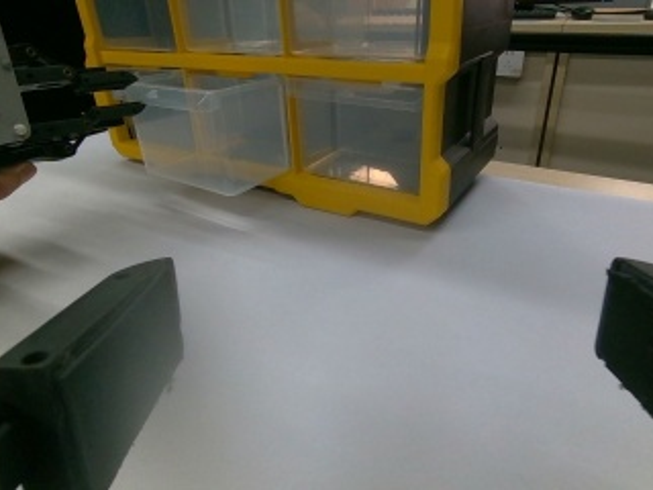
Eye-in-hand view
**Question:** distance camera the spot at pixel x=74, y=137
**Answer:** About 12.5 inches from the camera.

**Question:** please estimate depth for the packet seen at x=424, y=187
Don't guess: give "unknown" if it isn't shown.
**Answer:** unknown

**Question:** Can the camera see the drawer right now? Answer yes or no.
**Answer:** Yes

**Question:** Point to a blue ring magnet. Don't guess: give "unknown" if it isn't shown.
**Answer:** unknown

